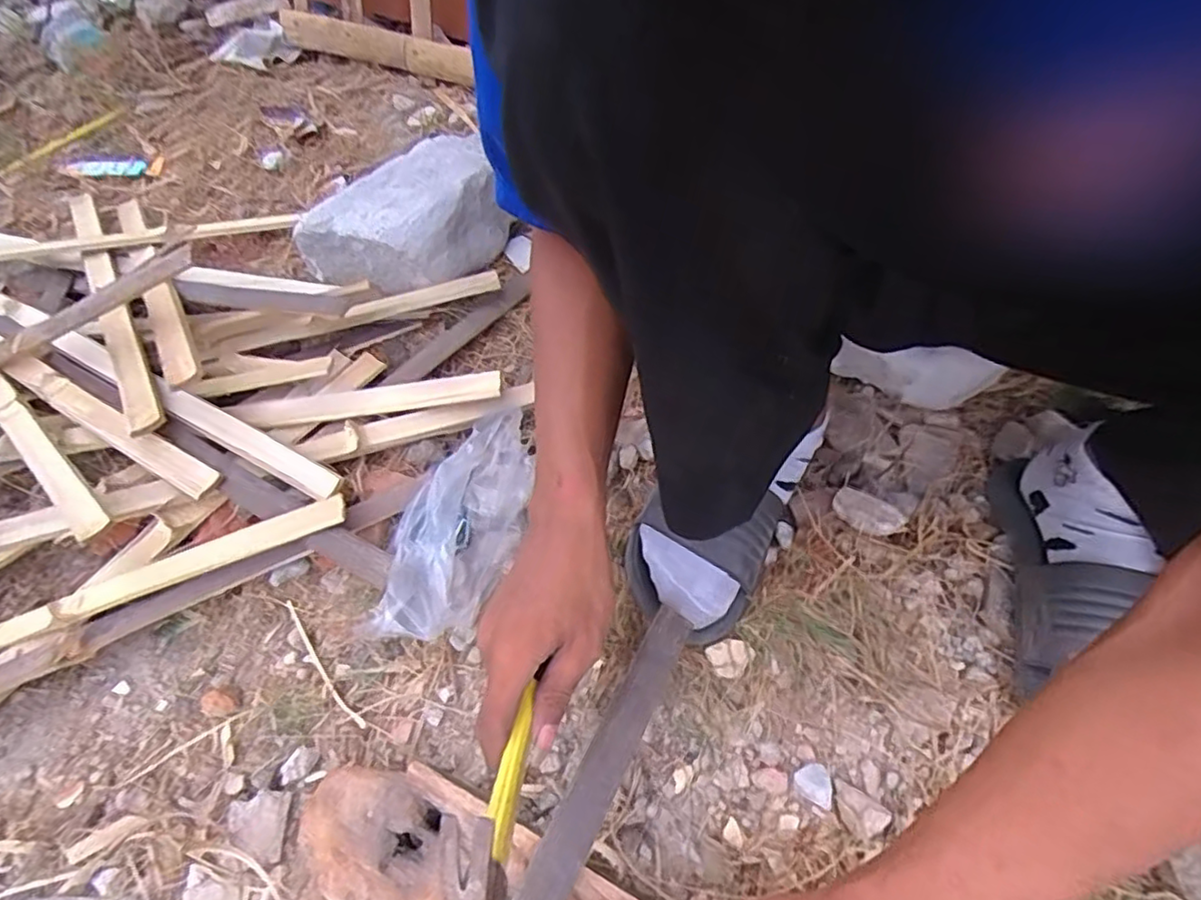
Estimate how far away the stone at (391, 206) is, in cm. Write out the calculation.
Opposite edges: (299, 255), (491, 171)
True span: about 22.7 cm
Span in the image = sqrt((491 - 299)^2 + (255 - 171)^2) = 210 px
Focal length: about 650 px
Distance from the camera = focal length * true span / span in the image = 650 * 22.7 / 210 = 70.3 cm
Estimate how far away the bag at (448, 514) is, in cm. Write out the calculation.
Opposite edges: (512, 408), (411, 638)
True span: about 19.9 cm
Span in the image = sqrt((512 - 411)^2 + (638 - 408)^2) = 251 px
Distance from the camera = focal length * true span / span in the image = 650 * 19.9 / 251 = 51.5 cm
